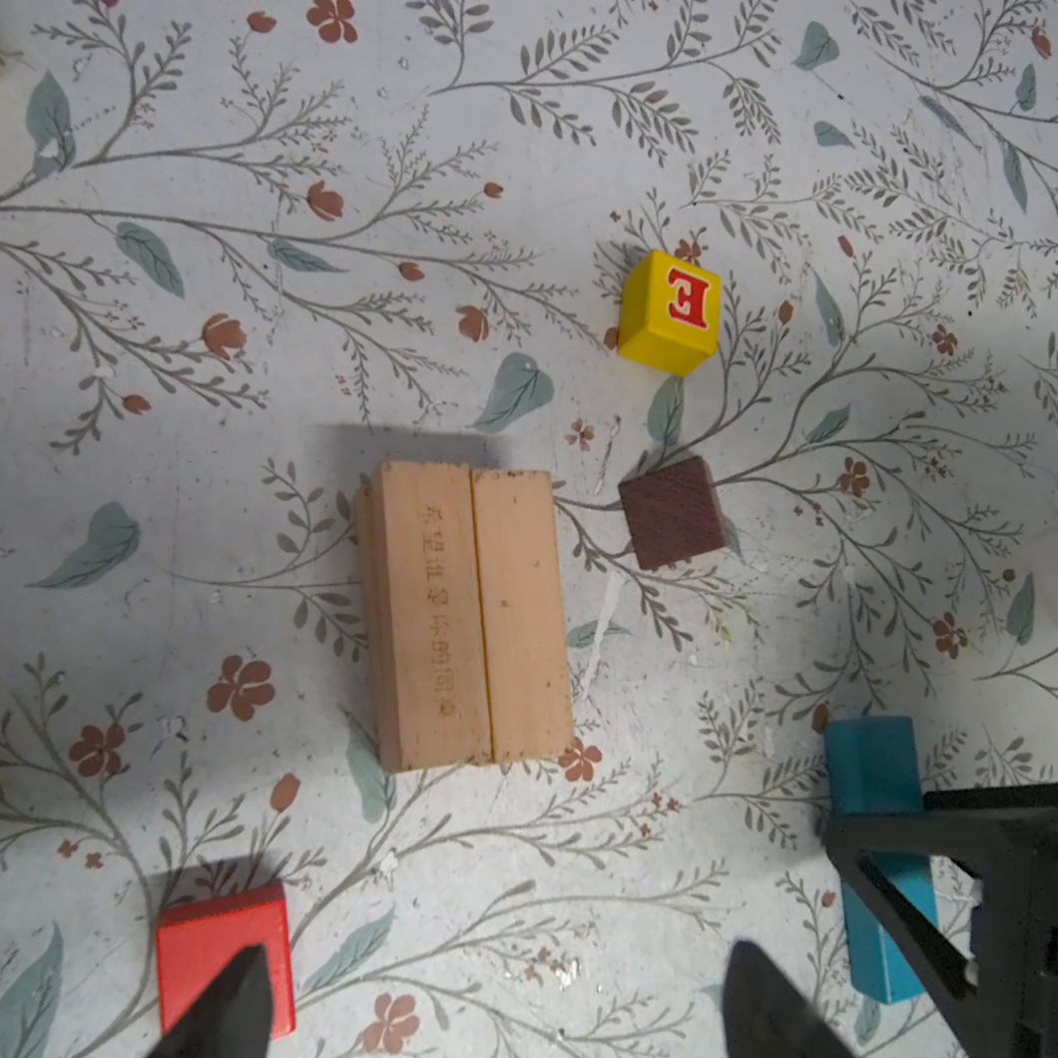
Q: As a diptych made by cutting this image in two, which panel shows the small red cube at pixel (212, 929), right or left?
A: left
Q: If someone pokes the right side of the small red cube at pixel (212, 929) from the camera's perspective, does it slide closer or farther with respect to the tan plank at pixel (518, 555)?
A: farther
